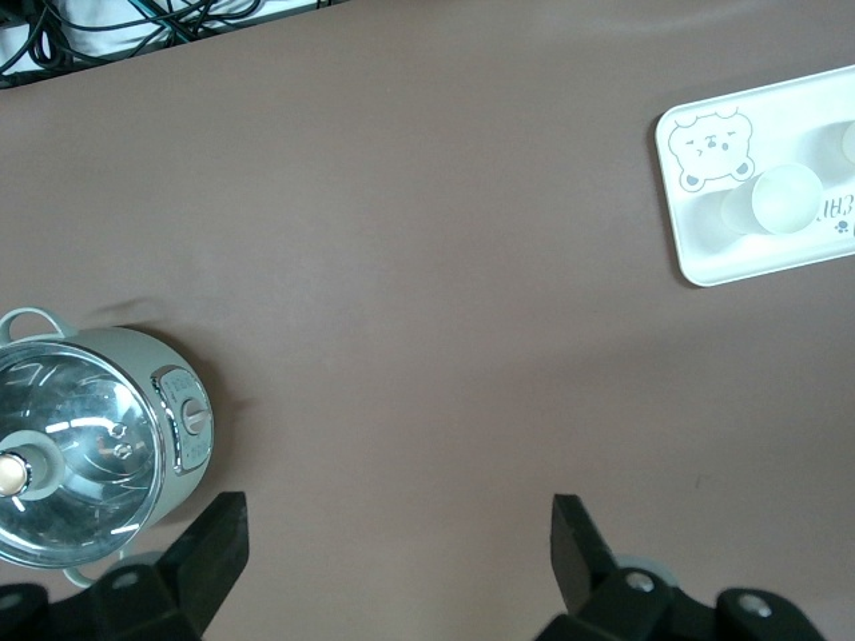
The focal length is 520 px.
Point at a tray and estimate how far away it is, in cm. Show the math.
Location: (700, 254)
Opposite edges: (749, 89), (789, 268)
Apparent size = sqrt((789 - 749)^2 + (268 - 89)^2) = 183 px
True size: about 22.4 cm
Depth = focal length * true size / apparent size = 520 * 22.4 / 183 = 63.7 cm
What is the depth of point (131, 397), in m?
0.566
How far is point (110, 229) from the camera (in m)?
0.647
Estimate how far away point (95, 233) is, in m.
0.648
